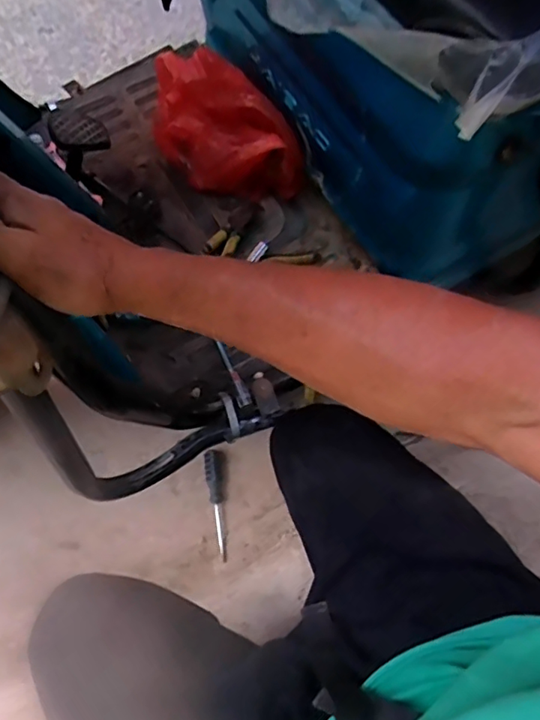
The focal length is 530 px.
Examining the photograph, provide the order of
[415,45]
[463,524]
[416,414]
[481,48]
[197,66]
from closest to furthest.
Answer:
[416,414]
[481,48]
[415,45]
[463,524]
[197,66]

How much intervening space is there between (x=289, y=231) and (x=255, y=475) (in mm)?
434

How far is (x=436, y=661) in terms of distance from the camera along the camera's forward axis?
17.34 inches

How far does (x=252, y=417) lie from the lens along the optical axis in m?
0.727

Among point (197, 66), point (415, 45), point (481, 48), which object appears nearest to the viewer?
point (481, 48)

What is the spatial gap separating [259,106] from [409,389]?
63.0 centimetres

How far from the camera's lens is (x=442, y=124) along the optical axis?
48.7 centimetres

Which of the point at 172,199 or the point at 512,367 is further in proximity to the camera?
the point at 172,199

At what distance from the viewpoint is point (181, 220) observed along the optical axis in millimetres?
844

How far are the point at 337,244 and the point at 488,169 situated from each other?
0.277 meters

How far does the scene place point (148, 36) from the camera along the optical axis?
4.750 feet

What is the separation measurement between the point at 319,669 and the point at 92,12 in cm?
169.3

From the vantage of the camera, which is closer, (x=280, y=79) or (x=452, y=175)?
(x=452, y=175)

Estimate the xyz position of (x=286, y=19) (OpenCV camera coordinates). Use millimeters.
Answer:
(18, -379, 588)

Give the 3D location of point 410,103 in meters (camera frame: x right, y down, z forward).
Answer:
(0.137, -0.249, 0.513)

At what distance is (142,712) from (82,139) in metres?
0.720

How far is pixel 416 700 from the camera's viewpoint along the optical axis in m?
0.407

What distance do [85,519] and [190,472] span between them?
203 millimetres

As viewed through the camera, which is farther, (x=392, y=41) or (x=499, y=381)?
(x=392, y=41)

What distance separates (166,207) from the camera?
858 millimetres

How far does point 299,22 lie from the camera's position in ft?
1.842

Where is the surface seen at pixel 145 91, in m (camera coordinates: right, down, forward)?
(-0.228, -0.489, 0.963)

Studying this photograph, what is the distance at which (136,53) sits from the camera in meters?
1.435
